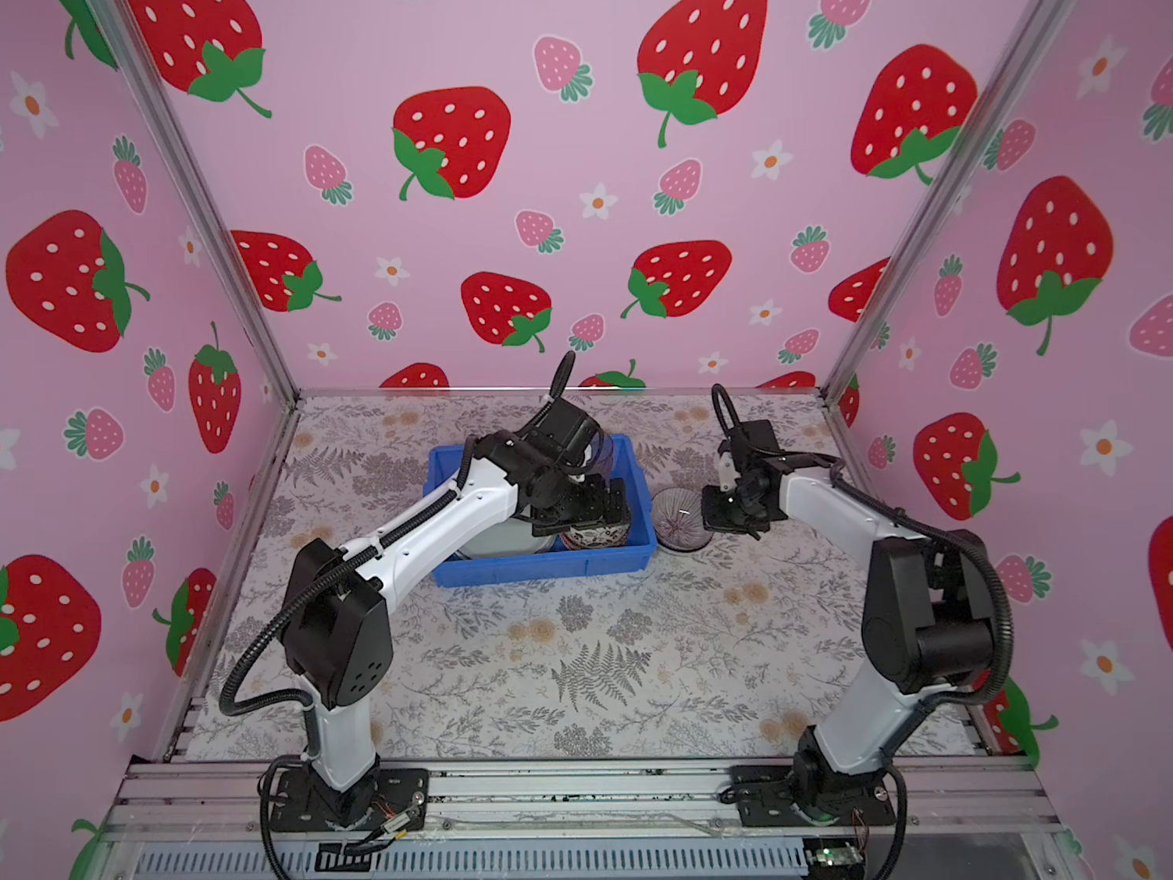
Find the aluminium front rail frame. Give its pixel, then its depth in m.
(162, 819), 0.745 m
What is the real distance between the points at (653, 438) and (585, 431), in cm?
52.0
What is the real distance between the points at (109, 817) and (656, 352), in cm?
115.6
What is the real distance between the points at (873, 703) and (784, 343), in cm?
80.2
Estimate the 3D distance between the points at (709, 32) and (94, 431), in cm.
96.6
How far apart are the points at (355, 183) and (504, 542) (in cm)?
63.9
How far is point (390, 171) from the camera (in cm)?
91.7
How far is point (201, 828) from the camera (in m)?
0.738
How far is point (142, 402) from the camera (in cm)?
82.8
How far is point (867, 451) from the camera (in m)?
1.164
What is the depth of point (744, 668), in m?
0.871
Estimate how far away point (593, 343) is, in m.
1.187
